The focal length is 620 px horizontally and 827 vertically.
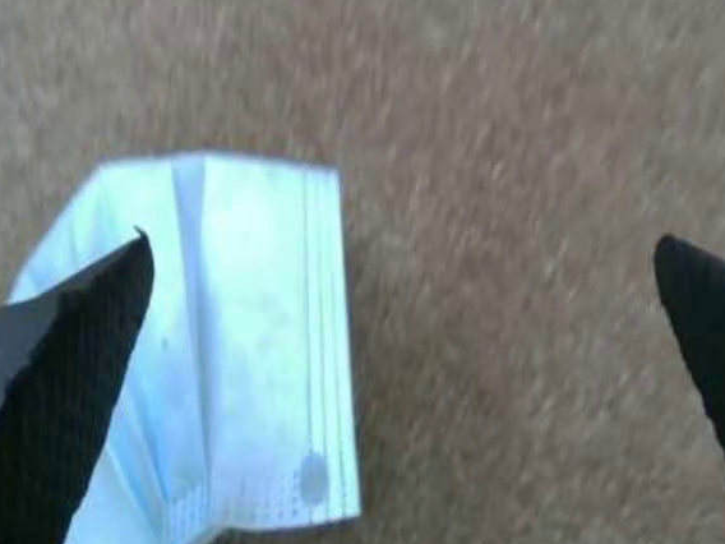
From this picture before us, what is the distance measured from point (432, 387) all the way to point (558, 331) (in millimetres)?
39

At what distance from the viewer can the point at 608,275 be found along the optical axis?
186 millimetres

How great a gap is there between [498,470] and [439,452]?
0.053ft

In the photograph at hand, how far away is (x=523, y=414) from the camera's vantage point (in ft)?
0.573

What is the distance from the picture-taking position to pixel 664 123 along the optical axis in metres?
0.201

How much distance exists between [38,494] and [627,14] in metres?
0.209

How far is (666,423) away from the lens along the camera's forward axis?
172 mm

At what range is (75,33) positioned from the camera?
22.2 cm

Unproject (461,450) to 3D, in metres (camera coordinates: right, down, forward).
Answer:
(0.027, 0.037, 0.172)

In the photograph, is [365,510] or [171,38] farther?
[171,38]

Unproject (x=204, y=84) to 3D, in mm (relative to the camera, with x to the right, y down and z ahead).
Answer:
(-55, -49, 213)

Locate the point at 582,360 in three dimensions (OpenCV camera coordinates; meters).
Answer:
(0.063, 0.019, 0.179)

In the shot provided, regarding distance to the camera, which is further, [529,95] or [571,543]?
[529,95]

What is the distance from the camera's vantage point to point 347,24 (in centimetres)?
21.8

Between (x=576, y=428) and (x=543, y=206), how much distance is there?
5.2 centimetres

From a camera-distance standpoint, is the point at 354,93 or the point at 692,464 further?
the point at 354,93

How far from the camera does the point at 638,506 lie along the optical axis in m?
0.166

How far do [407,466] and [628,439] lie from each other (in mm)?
61

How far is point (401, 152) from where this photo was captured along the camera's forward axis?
0.201 meters

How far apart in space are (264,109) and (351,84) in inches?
1.18

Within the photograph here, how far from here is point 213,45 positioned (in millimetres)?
218
